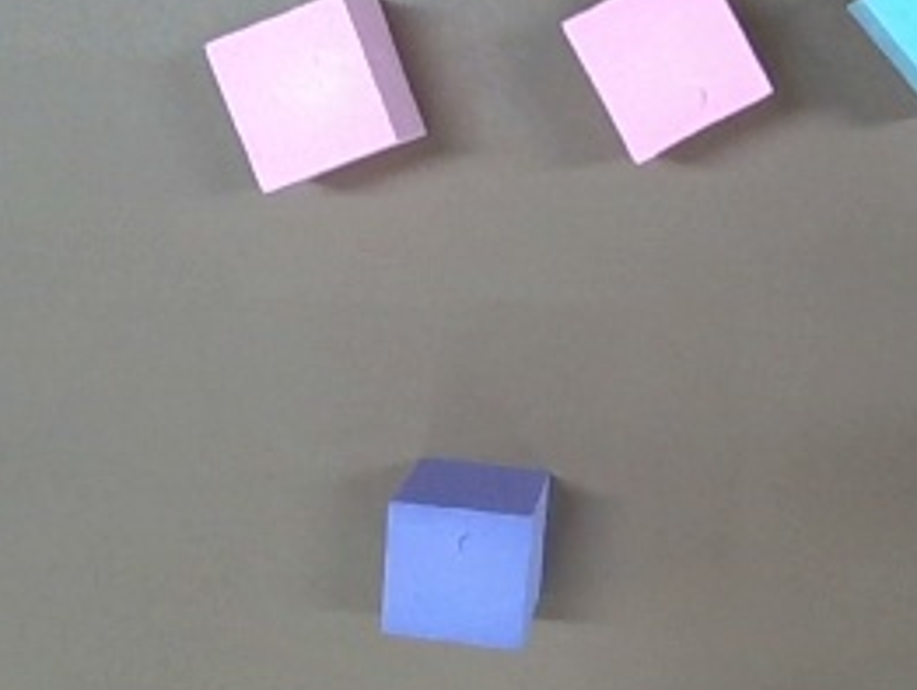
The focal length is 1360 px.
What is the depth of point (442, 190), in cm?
59.7
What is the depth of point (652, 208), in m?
0.591
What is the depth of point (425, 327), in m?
0.608
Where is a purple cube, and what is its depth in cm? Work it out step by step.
Location: (463, 555)
Edge pixels: (455, 641), (474, 464)
Size in pixels = sqrt((474 - 455)^2 + (641 - 464)^2) = 178 px
Physical size ≈ 7.7 cm
Depth = focal length * physical size / size in pixels = 1360 * 7.7 / 178 = 58.8 cm
